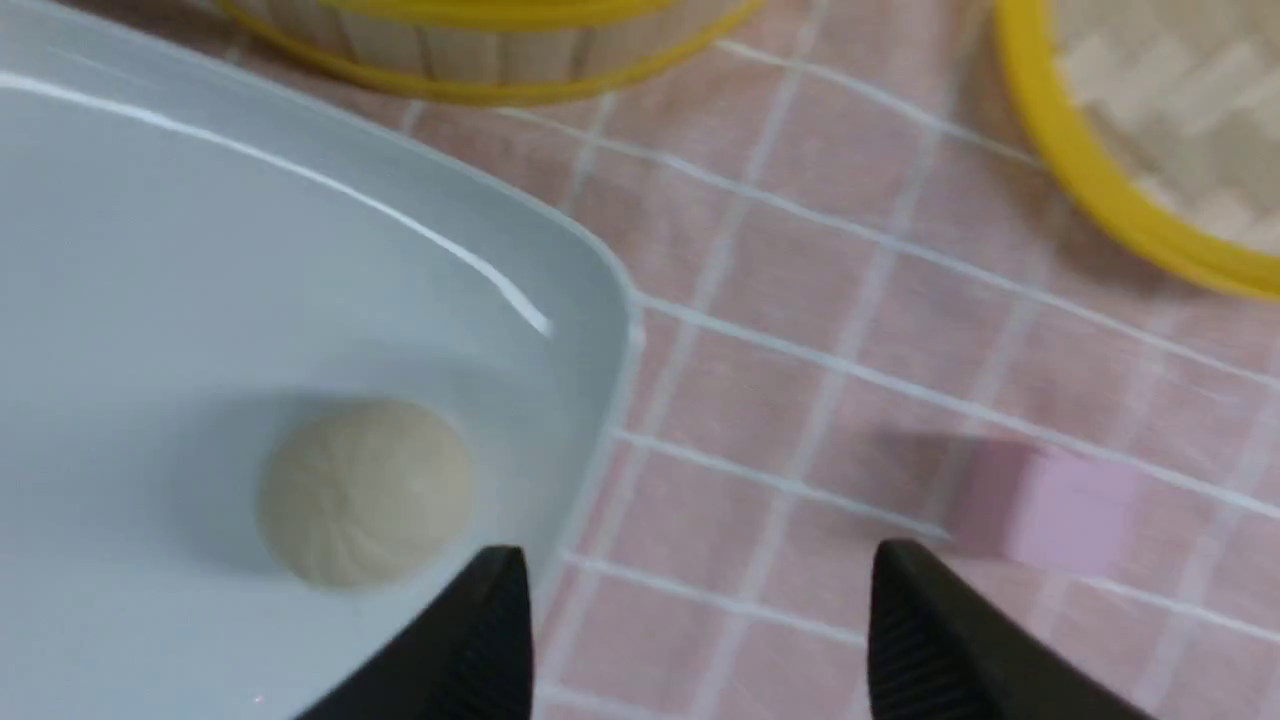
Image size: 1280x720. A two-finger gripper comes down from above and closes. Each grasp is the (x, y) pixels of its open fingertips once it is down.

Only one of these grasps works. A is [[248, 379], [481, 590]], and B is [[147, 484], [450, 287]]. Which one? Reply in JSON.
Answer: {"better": "A", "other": "misses"}

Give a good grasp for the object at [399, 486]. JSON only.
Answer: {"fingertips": [[266, 391], [477, 567]]}

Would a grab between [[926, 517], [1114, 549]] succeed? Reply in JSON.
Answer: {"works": true}

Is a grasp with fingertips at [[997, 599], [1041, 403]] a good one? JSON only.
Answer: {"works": true}

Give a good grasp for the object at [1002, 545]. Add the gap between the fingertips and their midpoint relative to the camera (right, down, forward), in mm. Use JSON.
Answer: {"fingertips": [[1006, 601], [1044, 403]], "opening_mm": 58, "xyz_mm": [105, 36, 261]}

